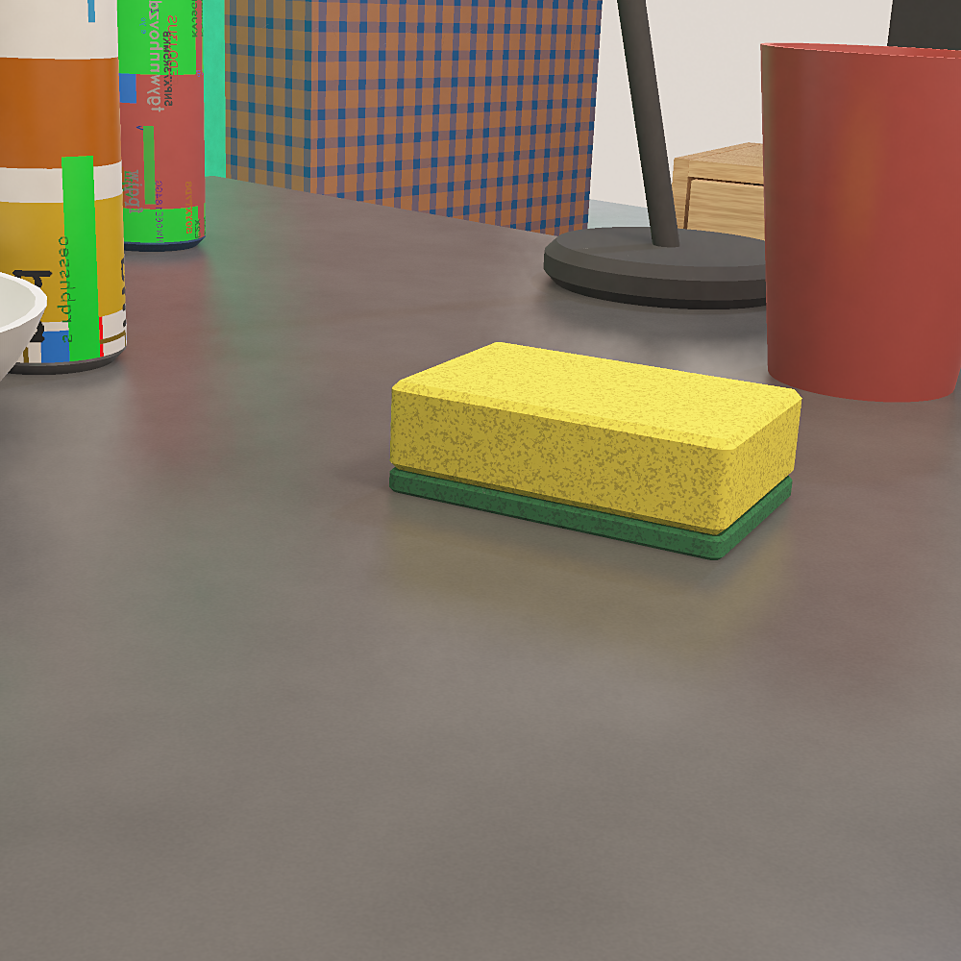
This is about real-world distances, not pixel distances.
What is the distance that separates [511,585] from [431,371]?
8.1 centimetres

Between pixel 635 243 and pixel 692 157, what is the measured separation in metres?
0.977

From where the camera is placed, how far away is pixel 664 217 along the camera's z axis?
66.7 cm

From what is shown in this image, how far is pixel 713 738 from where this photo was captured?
0.270m

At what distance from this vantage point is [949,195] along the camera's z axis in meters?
0.473

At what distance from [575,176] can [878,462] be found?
1.546 meters

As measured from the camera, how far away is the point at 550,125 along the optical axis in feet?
6.139

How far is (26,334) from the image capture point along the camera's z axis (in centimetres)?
39.1

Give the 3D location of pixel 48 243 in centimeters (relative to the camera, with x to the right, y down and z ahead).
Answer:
(-13.4, -7.3, 47.1)

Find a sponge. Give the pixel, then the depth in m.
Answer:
(597,446), 0.360 m

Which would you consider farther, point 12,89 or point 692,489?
point 12,89

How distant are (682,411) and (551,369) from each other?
48 millimetres

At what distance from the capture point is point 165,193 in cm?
69.5

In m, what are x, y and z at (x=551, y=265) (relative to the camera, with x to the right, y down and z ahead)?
(0.031, -0.094, 0.663)

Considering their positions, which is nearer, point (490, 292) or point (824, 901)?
point (824, 901)

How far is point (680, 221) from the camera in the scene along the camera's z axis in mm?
1610

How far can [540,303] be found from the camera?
63.1cm

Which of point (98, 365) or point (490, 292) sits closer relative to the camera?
point (98, 365)
